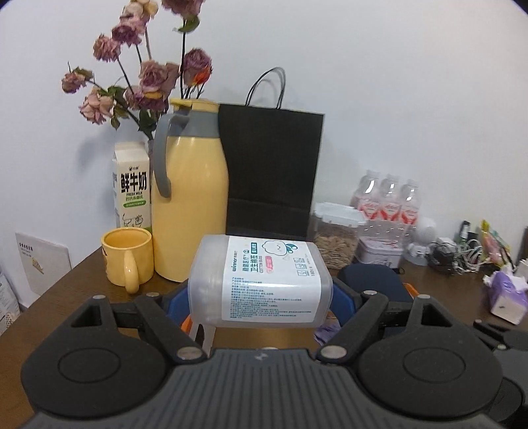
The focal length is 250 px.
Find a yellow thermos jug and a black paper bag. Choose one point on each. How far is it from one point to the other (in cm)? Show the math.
Yellow thermos jug: at (191, 198), depth ≈ 37.5 cm
Black paper bag: at (274, 172), depth ≈ 49.9 cm
Offset in the image plane ≈ 15.0 cm
Depth offset = 49.9 − 37.5 = 12.4 cm
Distance = √(offset in the image plane² + depth offset²) = √(15.0² + 12.4²) = 19.5 cm
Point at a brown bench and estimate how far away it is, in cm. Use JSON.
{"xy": [76, 287], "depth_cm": 33.1}
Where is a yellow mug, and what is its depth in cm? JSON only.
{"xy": [127, 261], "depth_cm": 33.4}
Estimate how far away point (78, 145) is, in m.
0.595
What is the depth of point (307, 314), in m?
0.118
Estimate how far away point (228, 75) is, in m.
0.533
